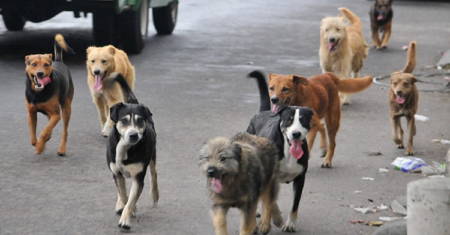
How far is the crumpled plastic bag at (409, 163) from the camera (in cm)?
1667.2
